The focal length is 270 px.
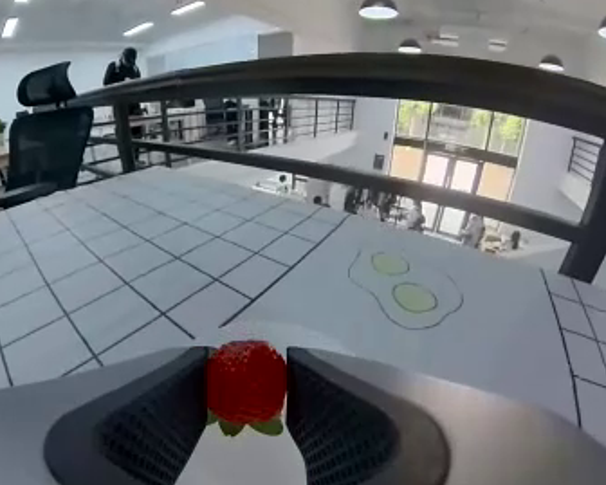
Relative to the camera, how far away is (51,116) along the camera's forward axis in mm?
776

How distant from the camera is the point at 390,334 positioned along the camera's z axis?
0.768ft

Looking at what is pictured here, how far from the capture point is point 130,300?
0.748 feet

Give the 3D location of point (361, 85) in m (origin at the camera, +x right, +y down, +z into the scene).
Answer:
(0.114, -0.276, 0.444)

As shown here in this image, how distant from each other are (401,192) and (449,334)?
33.8cm

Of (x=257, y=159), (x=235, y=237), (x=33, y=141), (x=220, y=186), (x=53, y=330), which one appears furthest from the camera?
(x=33, y=141)

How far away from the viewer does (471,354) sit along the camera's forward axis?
8.53 inches

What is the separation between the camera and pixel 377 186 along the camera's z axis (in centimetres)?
54.0

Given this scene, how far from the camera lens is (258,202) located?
46.4 centimetres

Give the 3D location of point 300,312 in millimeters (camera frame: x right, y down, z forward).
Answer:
(-2, 64, 247)

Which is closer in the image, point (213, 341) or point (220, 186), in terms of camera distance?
point (213, 341)

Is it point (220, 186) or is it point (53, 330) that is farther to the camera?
point (220, 186)

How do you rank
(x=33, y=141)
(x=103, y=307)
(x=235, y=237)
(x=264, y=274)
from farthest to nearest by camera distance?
(x=33, y=141)
(x=235, y=237)
(x=264, y=274)
(x=103, y=307)

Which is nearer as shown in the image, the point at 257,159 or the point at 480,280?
the point at 480,280

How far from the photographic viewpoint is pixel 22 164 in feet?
2.51

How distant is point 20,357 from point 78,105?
4.118ft

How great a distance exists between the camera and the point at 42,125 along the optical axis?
773 millimetres

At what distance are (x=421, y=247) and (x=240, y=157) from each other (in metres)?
0.50

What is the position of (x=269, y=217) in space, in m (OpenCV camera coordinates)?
(-0.051, -0.039, 0.418)

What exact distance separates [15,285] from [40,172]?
102.1cm

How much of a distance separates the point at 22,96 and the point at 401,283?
1.51 metres

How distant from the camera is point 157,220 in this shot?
1.232ft

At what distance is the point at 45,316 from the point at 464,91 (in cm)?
61.8
